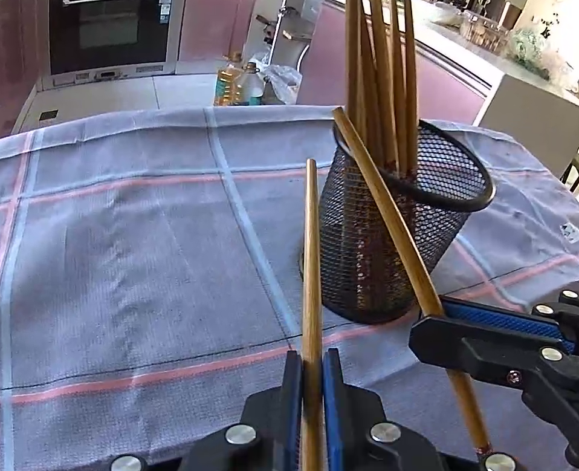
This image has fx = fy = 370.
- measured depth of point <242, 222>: 250 mm
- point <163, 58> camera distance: 2055 mm
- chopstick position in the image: <310, 262>
